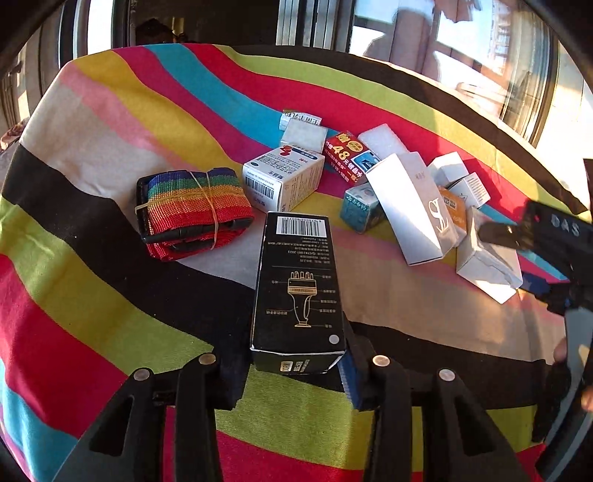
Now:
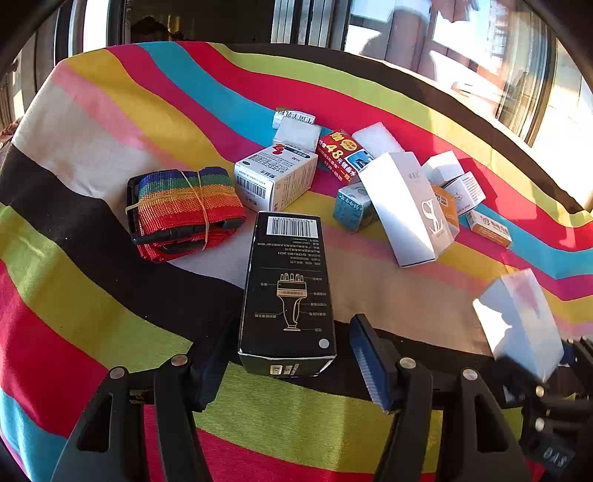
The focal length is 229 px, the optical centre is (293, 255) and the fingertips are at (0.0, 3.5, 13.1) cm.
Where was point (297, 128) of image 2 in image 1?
[304, 130]
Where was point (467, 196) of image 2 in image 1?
[472, 197]
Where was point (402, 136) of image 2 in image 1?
[407, 138]
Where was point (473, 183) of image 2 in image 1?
[478, 184]
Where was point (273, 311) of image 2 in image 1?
[284, 308]
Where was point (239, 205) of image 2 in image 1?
[248, 206]
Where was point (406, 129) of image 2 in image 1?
[411, 131]
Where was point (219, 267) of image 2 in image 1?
[228, 266]
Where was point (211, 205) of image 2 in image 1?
[220, 206]
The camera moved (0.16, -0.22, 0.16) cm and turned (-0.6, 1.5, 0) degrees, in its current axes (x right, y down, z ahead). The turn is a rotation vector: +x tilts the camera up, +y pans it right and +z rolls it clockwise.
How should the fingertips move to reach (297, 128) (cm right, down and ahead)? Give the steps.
In image 1: (304, 130)
Lens distortion: too large to triangulate
Estimated depth ≈ 20.1 cm
Right of the camera ≈ 0.4 cm
Down from the camera ≈ -12.5 cm
From the fingertips = (right, down, depth) - fingertips = (0.4, -12.5, 20.1) - (0.0, 3.5, 13.1) = (0.4, -16.0, 7.0) cm
Between the fingers? no
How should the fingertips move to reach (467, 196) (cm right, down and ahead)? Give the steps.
In image 1: (472, 197)
Lens distortion: too large to triangulate
Estimated depth ≈ 18.6 cm
Right of the camera ≈ 18.6 cm
Down from the camera ≈ -6.3 cm
From the fingertips = (right, down, depth) - fingertips = (18.6, -6.3, 18.6) - (0.0, 3.5, 13.1) = (18.6, -9.8, 5.5) cm
Between the fingers? no
